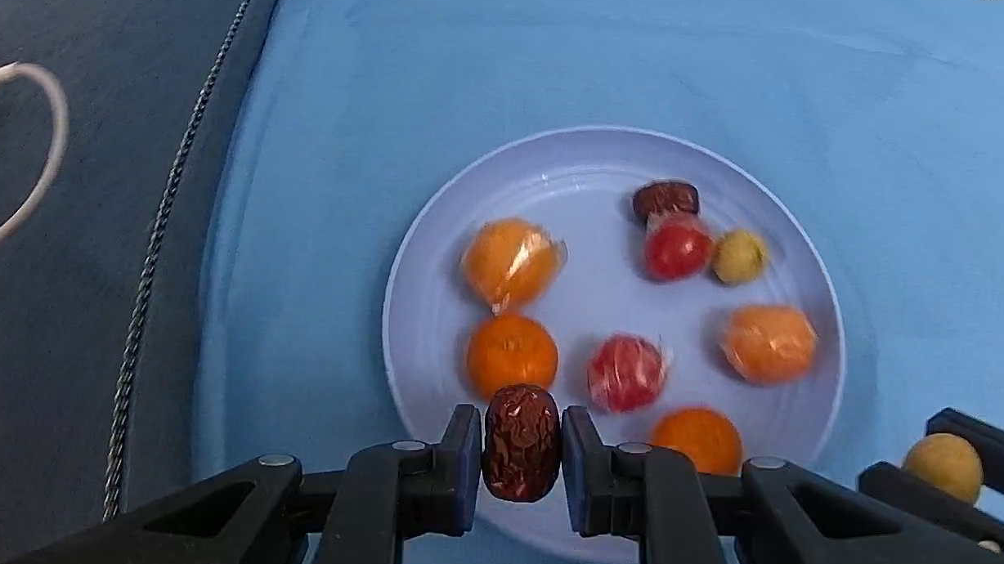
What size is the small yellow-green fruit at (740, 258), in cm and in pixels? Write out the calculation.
Physical span ≈ 2.5 cm
Opposite edges: (740, 229), (740, 284)
Span in pixels = 284 - 229 = 55 px
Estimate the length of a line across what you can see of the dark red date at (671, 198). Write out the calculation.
Physical span ≈ 3.2 cm
Opposite edges: (632, 206), (698, 194)
Span in pixels = √((698 - 632)² + (206 - 194)²) = 67 px
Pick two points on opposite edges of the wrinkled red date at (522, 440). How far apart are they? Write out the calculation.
Physical span ≈ 2.7 cm
Opposite edges: (517, 502), (528, 385)
Span in pixels = √((528 - 517)² + (502 - 385)²) = 118 px
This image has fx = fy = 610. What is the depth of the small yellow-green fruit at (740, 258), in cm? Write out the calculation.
Distance from the camera = focal length × physical span / span in pixels = 610 × 2.5 / 55 = 27.7 cm
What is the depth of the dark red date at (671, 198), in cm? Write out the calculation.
Distance from the camera = focal length × physical span / span in pixels = 610 × 3.2 / 67 = 29.1 cm
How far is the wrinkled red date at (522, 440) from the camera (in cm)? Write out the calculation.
Distance from the camera = focal length × physical span / span in pixels = 610 × 2.7 / 118 = 14.0 cm
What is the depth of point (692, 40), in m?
0.356
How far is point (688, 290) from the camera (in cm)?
26.9
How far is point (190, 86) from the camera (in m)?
0.266
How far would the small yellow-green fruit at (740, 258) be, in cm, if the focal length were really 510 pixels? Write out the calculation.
Distance from the camera = focal length × physical span / span in pixels = 510 × 2.5 / 55 = 23.2 cm
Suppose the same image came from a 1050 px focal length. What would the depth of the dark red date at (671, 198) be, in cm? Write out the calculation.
Distance from the camera = focal length × physical span / span in pixels = 1050 × 3.2 / 67 = 50.1 cm
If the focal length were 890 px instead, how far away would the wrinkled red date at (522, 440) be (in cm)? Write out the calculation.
Distance from the camera = focal length × physical span / span in pixels = 890 × 2.7 / 118 = 20.4 cm
